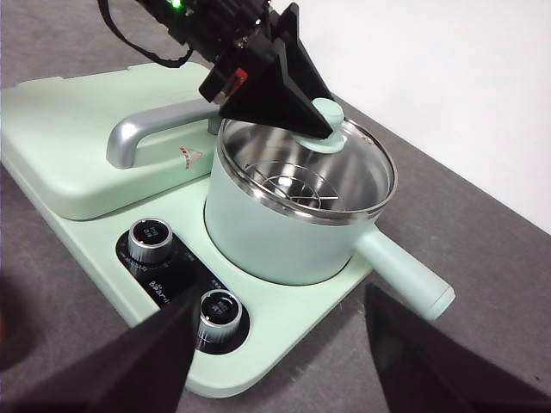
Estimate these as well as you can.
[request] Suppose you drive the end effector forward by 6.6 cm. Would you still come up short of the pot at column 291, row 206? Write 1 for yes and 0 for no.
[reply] 1
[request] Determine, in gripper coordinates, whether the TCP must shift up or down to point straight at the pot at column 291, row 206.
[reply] down
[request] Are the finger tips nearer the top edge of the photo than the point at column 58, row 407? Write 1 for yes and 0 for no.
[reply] 1
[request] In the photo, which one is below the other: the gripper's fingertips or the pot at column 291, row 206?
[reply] the gripper's fingertips
